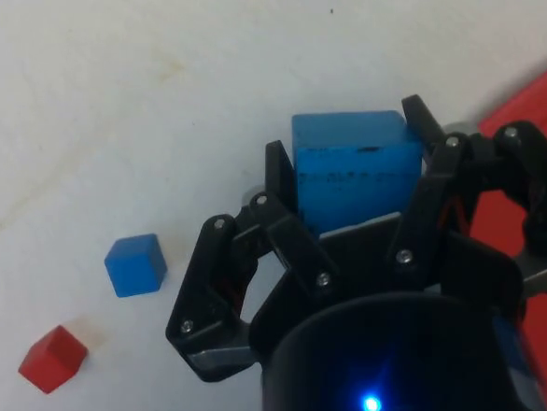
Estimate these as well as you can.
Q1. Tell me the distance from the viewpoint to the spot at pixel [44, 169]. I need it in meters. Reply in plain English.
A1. The spot at pixel [44, 169] lies at roughly 0.37 meters from the camera.

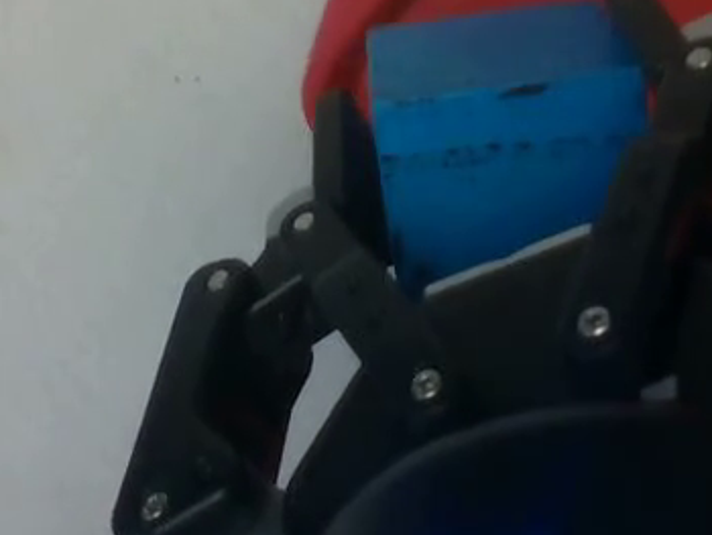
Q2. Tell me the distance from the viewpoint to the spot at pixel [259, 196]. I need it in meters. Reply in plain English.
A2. The spot at pixel [259, 196] lies at roughly 0.40 meters from the camera.

